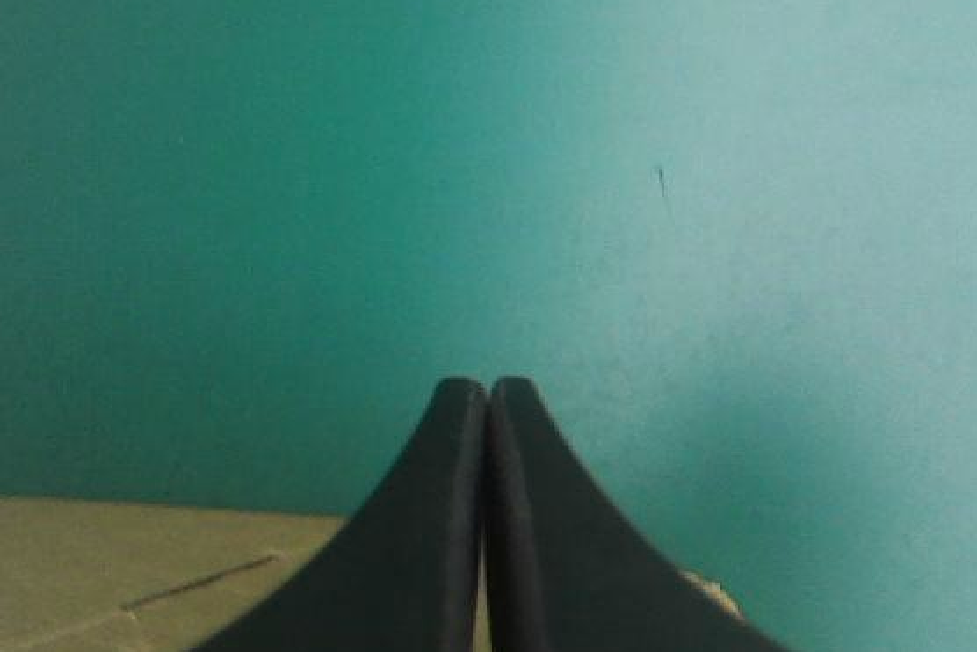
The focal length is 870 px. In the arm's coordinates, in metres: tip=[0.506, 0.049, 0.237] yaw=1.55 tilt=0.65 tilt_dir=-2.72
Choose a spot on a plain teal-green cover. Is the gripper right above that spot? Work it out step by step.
Plain teal-green cover: pixel (299, 122)
Going straight down, the gripper lands at: (634, 425)
Offset right in the picture: about -0.125 m
Offset up in the picture: about 0.109 m
Picture right, in the arm's axes = (cos(yaw), sin(yaw)) = (cos(1.55), sin(1.55)) = (0.021, 1.000)
Picture up, in the arm's axes = (-sin(yaw), cos(yaw)) = (-1.000, 0.021)
Move = offset right * picture right + offset up * picture up = -0.125 * (0.021, 1.000) + 0.109 * (-1.000, 0.021) = (-0.112, -0.123) m
Target = tip + move = (0.506, 0.049) + (-0.112, -0.123) = (0.394, -0.074) m
Length of the move = sqrt((-0.112)^2 + (-0.123)^2) = 0.166 m
Lined up (within 0.02 m)? 0.166 >= 0.02, so no
